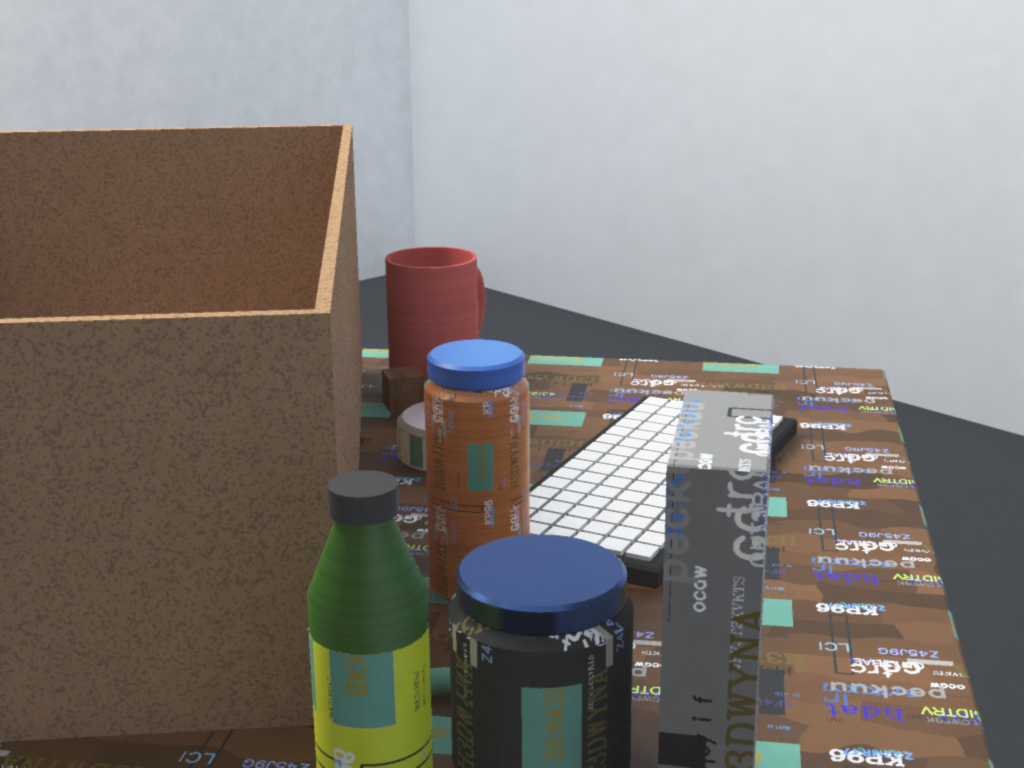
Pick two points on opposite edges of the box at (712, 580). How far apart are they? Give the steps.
Actual size ~ 4.0 cm
Opposite edges: (663, 578), (763, 583)
Size in the image = sqrt((763 - 663)**2 + (583 - 578)**2) = 100 px
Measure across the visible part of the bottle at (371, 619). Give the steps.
Actual size ~ 5.1 cm
Opposite edges: (309, 622), (427, 618)
Size in the image = sqrt((427 - 309)**2 + (622 - 618)**2) = 118 px
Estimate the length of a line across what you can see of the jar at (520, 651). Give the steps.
Actual size ~ 8.4 cm
Opposite edges: (450, 651), (632, 651)
Size in the image = 632 - 450 = 182 px
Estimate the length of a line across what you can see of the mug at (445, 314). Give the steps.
Actual size ~ 8.2 cm
Opposite edges: (387, 316), (483, 313)
Size in the image = sqrt((483 - 387)**2 + (316 - 313)**2) = 96 px
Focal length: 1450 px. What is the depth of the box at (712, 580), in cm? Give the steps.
Depth = focal length * actual size / size in the image = 1450 * 4.0 / 100 = 58.0 cm
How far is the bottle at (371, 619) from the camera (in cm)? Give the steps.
Depth = focal length * actual size / size in the image = 1450 * 5.1 / 118 = 62.7 cm
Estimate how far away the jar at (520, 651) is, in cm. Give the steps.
Depth = focal length * actual size / size in the image = 1450 * 8.4 / 182 = 66.9 cm
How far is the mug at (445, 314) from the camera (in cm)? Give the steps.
Depth = focal length * actual size / size in the image = 1450 * 8.2 / 96 = 123.9 cm
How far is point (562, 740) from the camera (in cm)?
65.5
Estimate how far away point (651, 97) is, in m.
4.362
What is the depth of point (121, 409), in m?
0.687
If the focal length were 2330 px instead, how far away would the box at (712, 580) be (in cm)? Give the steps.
Depth = focal length * actual size / size in the image = 2330 * 4.0 / 100 = 93.2 cm
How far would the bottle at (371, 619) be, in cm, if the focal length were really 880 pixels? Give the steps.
Depth = focal length * actual size / size in the image = 880 * 5.1 / 118 = 38.0 cm
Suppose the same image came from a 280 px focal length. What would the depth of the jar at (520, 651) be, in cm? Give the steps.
Depth = focal length * actual size / size in the image = 280 * 8.4 / 182 = 12.9 cm
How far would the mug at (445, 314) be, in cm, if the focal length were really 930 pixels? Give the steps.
Depth = focal length * actual size / size in the image = 930 * 8.2 / 96 = 79.4 cm
